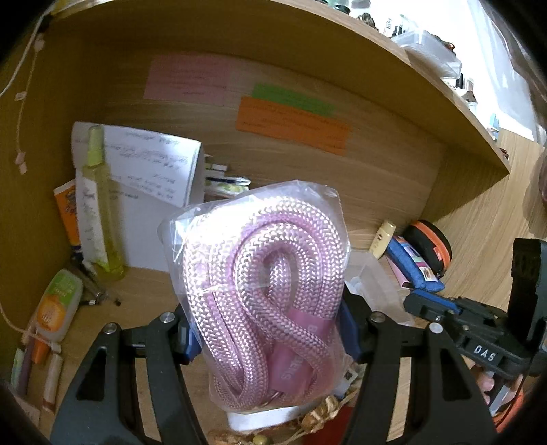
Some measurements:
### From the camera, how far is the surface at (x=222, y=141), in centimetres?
That's 33.7 cm.

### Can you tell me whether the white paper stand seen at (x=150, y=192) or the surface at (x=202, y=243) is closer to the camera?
The surface at (x=202, y=243) is closer to the camera.

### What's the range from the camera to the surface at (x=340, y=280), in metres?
Estimated at 0.085 m.

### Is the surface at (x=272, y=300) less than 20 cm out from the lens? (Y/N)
Y

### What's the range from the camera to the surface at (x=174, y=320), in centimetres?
Estimated at 7.2 cm.

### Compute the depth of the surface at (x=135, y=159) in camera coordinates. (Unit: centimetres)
Its depth is about 18.1 cm.

